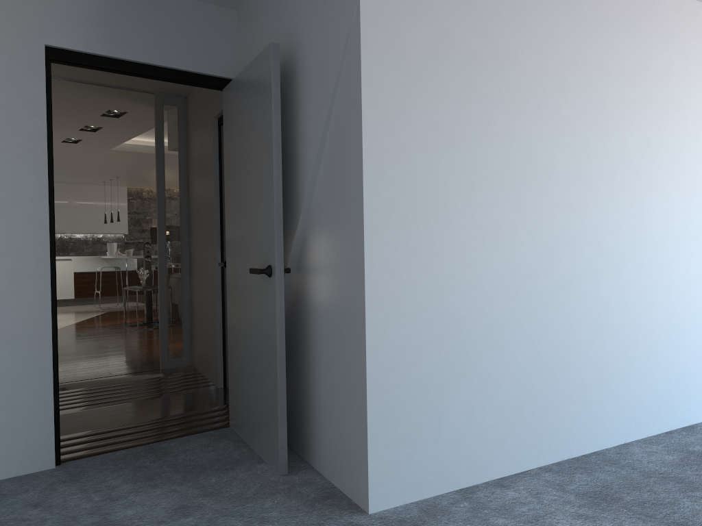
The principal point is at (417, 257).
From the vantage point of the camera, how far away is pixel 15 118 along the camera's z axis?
2.88 metres

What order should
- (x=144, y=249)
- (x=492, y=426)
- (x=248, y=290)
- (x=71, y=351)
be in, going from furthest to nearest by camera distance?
1. (x=144, y=249)
2. (x=71, y=351)
3. (x=248, y=290)
4. (x=492, y=426)

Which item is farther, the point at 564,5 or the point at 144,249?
the point at 144,249

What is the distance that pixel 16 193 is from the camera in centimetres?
288

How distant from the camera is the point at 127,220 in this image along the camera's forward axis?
13489 mm

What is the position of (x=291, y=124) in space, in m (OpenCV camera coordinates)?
(-0.62, -0.65, 2.97)

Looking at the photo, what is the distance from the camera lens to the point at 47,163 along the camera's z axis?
2.97 meters

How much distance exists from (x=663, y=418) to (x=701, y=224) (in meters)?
1.16

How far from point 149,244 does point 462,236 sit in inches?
303

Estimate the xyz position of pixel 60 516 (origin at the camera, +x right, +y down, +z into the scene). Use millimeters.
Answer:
(-1444, 1049, 2440)

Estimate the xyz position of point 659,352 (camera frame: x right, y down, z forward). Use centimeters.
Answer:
(136, 54, 339)

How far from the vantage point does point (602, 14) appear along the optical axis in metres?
3.13

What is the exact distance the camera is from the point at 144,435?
138 inches

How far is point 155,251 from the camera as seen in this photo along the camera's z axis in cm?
1388

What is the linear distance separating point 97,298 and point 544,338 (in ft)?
39.4

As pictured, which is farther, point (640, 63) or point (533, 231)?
point (640, 63)

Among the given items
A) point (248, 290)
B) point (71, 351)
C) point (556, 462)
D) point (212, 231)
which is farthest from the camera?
point (71, 351)

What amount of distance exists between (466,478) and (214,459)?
1.32m

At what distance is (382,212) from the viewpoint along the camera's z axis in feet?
8.01

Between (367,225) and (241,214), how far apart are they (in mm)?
1182

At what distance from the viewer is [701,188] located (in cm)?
359

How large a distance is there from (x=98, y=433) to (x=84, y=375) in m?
1.96

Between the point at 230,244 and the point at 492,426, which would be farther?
the point at 230,244
